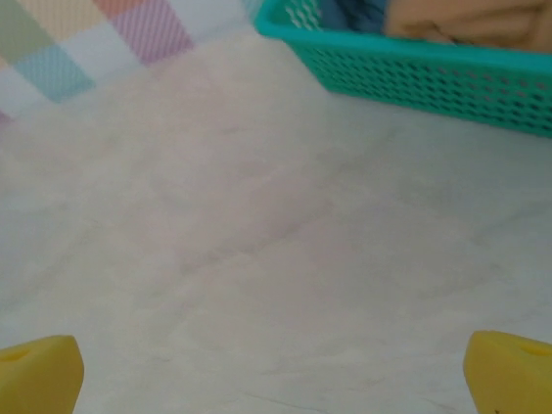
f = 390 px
Depth estimate for the point at (337, 315), please. I need it in centimeters.
Answer:
Looking through the camera, the point at (337, 315) is about 29.6 cm away.
From the camera's viewpoint, is the point at (19, 318) closer in than the point at (98, 54)? Answer yes or no.
Answer:
yes
how far between the point at (305, 9) and the point at (293, 339)
I need it in centimeters.
Answer:
The distance separating the point at (305, 9) and the point at (293, 339) is roughly 30.5 cm.
Can you estimate how far the point at (98, 54) is from the point at (337, 315) in centimeters?
Answer:
The straight-line distance between the point at (337, 315) and the point at (98, 54) is 50.5 cm.
